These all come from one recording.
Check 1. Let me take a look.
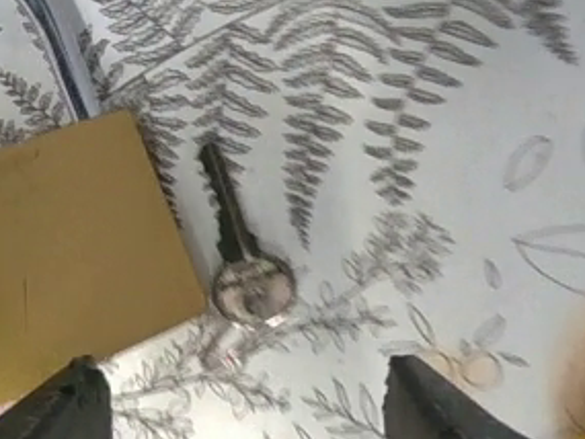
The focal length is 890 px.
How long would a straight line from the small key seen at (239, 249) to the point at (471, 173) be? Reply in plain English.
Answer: The small key seen at (239, 249) and the point at (471, 173) sit about 54 mm from each other.
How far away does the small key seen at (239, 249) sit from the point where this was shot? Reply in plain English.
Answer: Looking through the camera, the small key seen at (239, 249) is about 204 mm away.
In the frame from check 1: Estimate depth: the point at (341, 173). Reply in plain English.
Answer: The depth of the point at (341, 173) is 197 mm.
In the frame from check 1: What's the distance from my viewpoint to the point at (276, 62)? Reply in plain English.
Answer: The point at (276, 62) sits 197 mm from the camera.
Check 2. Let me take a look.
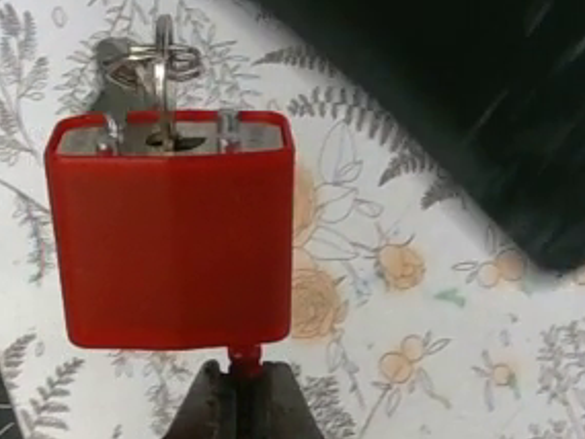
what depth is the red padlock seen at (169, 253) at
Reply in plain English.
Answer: The distance between the lens and the red padlock seen at (169, 253) is 120 mm.
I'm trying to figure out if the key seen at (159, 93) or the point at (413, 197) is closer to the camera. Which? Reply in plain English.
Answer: When the key seen at (159, 93) and the point at (413, 197) are compared by distance to the camera, the closer is the key seen at (159, 93).
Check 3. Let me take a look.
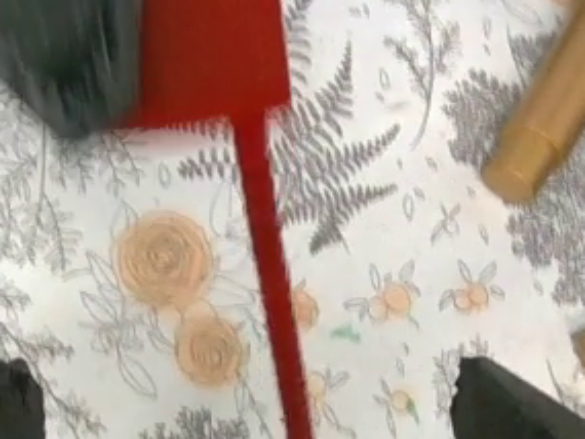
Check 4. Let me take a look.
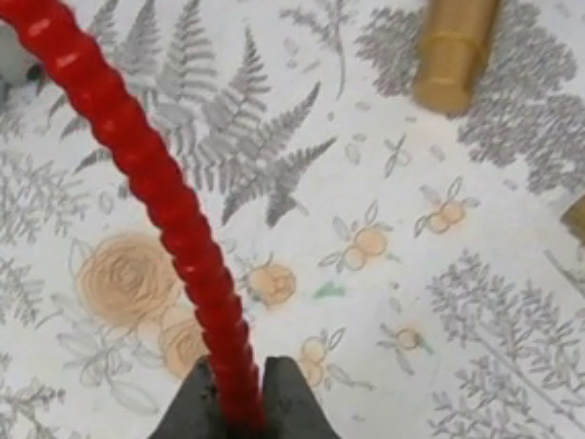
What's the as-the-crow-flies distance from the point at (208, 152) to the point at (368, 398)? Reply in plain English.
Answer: The point at (368, 398) lies at a distance from the point at (208, 152) of about 124 mm.
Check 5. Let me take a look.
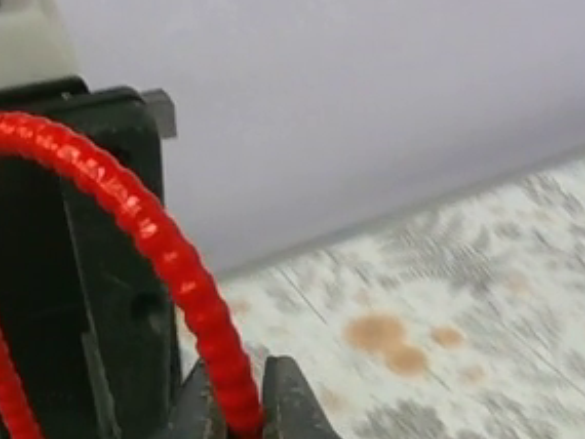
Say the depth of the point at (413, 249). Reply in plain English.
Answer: Looking through the camera, the point at (413, 249) is about 767 mm away.
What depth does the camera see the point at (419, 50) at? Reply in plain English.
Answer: In this image, the depth of the point at (419, 50) is roughly 830 mm.
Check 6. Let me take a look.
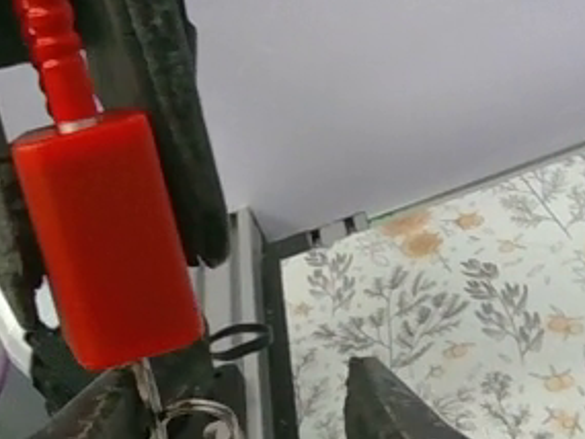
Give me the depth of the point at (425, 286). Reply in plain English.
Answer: Relative to the camera, the point at (425, 286) sits at a depth of 602 mm.
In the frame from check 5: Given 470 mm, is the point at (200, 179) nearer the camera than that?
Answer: no
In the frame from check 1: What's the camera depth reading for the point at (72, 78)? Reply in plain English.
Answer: The estimated depth of the point at (72, 78) from the camera is 207 mm.
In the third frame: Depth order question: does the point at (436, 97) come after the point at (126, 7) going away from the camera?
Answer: yes
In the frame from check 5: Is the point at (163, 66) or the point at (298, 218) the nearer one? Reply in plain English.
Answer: Out of the point at (163, 66) and the point at (298, 218), closest to the camera is the point at (163, 66).
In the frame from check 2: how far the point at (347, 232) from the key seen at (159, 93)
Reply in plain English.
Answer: The straight-line distance between the point at (347, 232) and the key seen at (159, 93) is 225 mm.
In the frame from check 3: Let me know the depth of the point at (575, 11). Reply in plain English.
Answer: The range from the camera to the point at (575, 11) is 410 mm.
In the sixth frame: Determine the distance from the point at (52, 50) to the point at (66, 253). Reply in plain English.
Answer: Between the point at (52, 50) and the point at (66, 253), the distance is 25 mm.
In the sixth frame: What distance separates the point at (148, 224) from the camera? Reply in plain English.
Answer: From the look of it, the point at (148, 224) is 113 mm from the camera.
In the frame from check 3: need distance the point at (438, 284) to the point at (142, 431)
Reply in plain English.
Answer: The actual distance between the point at (438, 284) and the point at (142, 431) is close to 139 mm.
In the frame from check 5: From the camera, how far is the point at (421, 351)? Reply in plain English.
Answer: The z-distance from the camera to the point at (421, 351) is 659 mm.
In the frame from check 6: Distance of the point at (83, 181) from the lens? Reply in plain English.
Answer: From where the picture was taken, the point at (83, 181) is about 110 mm away.
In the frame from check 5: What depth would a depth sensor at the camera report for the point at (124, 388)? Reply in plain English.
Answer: The distance between the lens and the point at (124, 388) is 186 mm.
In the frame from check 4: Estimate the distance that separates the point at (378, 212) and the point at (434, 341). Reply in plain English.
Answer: A straight line from the point at (378, 212) to the point at (434, 341) would be 58 mm long.
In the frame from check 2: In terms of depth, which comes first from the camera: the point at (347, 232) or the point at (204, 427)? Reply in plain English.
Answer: Of the point at (347, 232) and the point at (204, 427), the one in front from the camera's view is the point at (204, 427).
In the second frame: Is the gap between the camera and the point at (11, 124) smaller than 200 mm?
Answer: no
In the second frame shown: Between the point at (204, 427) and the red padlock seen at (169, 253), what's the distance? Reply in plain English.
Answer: From the point at (204, 427) to the red padlock seen at (169, 253) it is 25 mm.
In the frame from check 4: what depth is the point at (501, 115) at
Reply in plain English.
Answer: The point at (501, 115) is at a depth of 390 mm.
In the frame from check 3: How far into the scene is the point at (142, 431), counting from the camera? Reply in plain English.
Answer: The depth of the point at (142, 431) is 337 mm.
